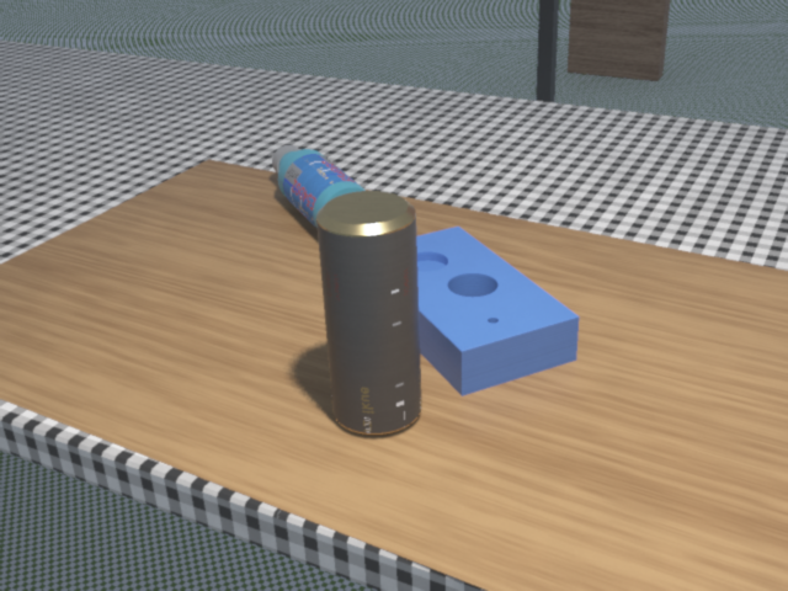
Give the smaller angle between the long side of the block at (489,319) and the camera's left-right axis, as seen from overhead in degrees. 65
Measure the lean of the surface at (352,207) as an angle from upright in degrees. 90
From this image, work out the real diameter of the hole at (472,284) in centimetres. 3.4
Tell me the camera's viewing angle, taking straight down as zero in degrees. 61
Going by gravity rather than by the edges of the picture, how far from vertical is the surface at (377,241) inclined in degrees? 0
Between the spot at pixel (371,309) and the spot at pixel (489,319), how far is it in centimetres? 11.8
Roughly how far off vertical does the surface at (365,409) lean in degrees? 0
